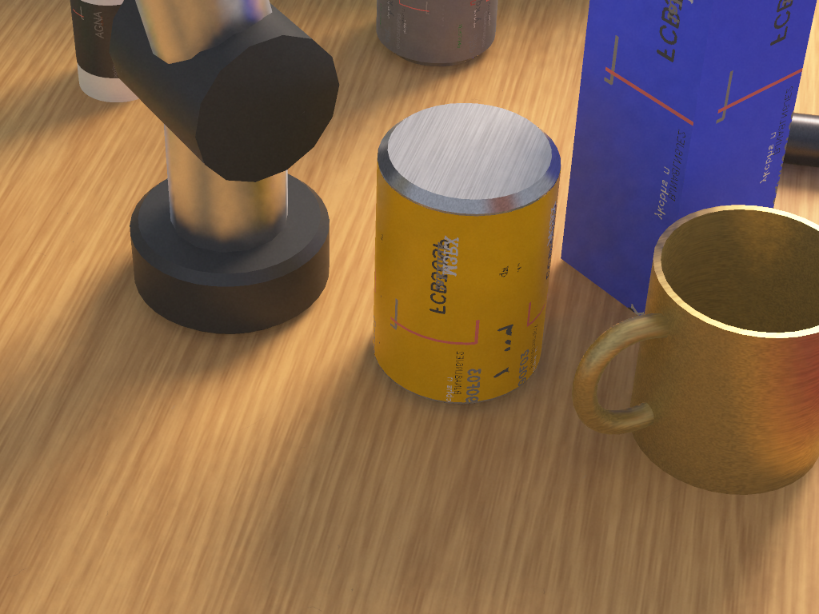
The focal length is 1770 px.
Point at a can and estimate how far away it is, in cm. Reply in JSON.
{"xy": [463, 251], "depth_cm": 69.6}
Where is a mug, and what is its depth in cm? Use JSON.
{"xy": [713, 372], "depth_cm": 68.2}
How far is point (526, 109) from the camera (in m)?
0.93
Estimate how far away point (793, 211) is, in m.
0.87
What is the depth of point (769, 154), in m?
0.77
